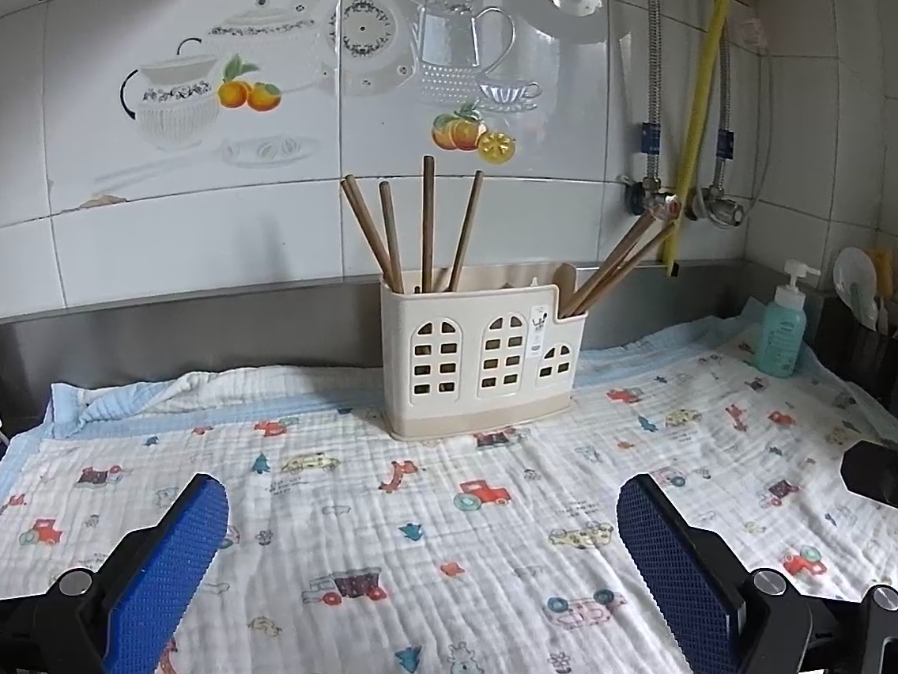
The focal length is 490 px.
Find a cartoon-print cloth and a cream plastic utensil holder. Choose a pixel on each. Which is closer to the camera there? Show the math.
Cartoon-print cloth: pixel (423, 648), depth ≈ 24.7 cm
Cream plastic utensil holder: pixel (484, 355), depth ≈ 42.9 cm
Depths: 24.7 < 42.9
Answer: cartoon-print cloth
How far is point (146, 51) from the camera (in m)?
0.37
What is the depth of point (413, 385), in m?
0.43
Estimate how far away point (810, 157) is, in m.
0.52
